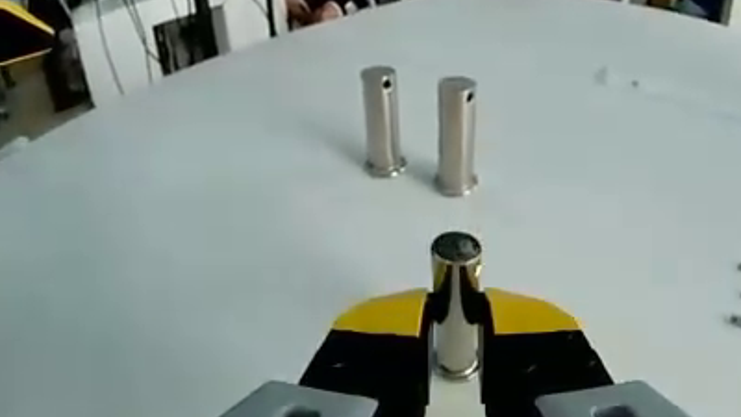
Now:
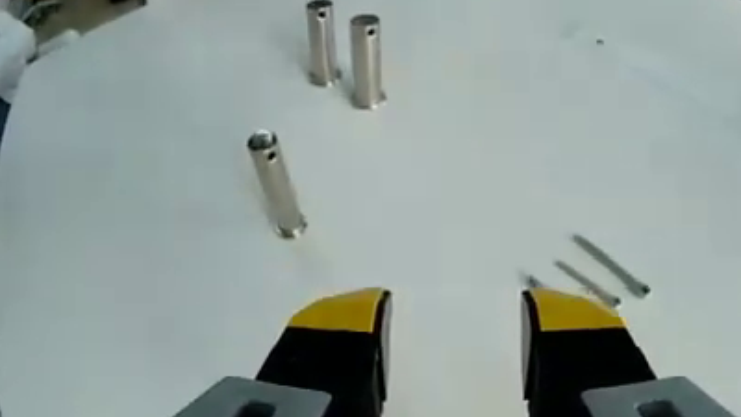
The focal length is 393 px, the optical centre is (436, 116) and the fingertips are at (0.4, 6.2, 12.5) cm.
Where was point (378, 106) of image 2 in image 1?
[471, 191]
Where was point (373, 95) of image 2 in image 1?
[464, 178]
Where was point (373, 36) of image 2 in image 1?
[470, 102]
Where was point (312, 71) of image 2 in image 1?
[369, 158]
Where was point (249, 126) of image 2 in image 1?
[320, 228]
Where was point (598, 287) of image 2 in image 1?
out of view
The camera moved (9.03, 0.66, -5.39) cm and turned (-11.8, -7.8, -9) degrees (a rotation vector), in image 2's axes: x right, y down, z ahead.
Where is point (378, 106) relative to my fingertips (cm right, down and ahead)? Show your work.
Match in image 1: (471, 191)
Lens distortion: small
With the camera's turn undone = (471, 191) rotated by (11.8, 7.8, 9) degrees = (519, 119)
Disparity in x = 519 - 378 = 141 px
Pixels from centre = 519 - 436 = 83 px
Depth = (focal length * move right - pixels from centre * move ahead) / disparity = (393 * 9.03 - 83 * (-5.39)) / 141 = (3548.79 - (-447.37)) / 141 = 3996.16 / 141 = 28.3 cm
Right of the camera = (x - centre x) * depth / focal length = (378 - 436) * 28.3 / 393 = -4.2 cm
Down from the camera = (y - centre y) * depth / focal length = (106 - 116) * 28.3 / 393 = -0.7 cm
Offset = (right, down, depth) - fingertips = (-4.2, -0.7, 28.3) - (0.4, 6.2, 12.5) = (-4.6, -6.9, 15.8) cm
Would the fingertips close on that exact spot? no
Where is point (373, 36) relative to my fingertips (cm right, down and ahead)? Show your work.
Match in image 1: (470, 102)
Lens distortion: small
With the camera's turn undone = (470, 102) rotated by (11.8, 7.8, 9) degrees = (535, 28)
Disparity in x = 535 - 373 = 162 px
Pixels from centre = 535 - 436 = 99 px
Depth = (focal length * move right - pixels from centre * move ahead) / disparity = (393 * 9.03 - 99 * (-5.39)) / 162 = (3548.79 - (-533.61)) / 162 = 4082.4 / 162 = 25.2 cm
Right of the camera ~ -4.1 cm
Down from the camera ~ -5.3 cm
Offset = (right, down, depth) - fingertips = (-4.1, -5.3, 25.2) - (0.4, 6.2, 12.5) = (-4.5, -11.5, 12.7) cm
Would the fingertips close on that exact spot? no
